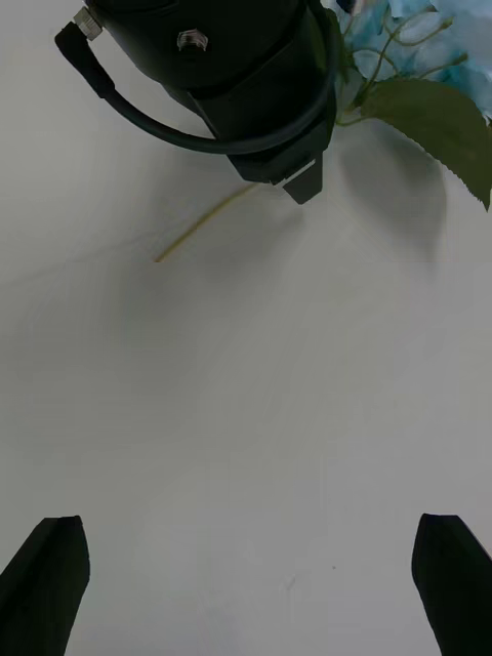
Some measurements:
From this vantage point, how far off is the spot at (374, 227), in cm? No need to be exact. 31
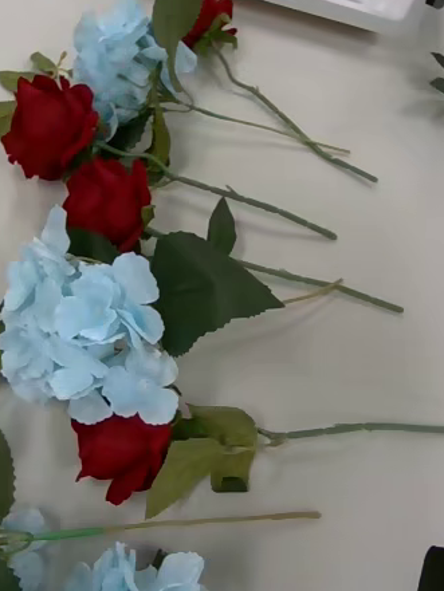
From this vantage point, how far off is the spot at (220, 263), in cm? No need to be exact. 32
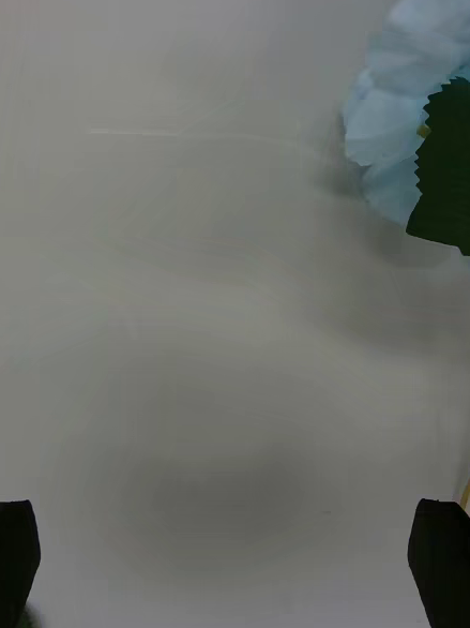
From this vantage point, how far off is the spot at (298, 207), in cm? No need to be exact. 19
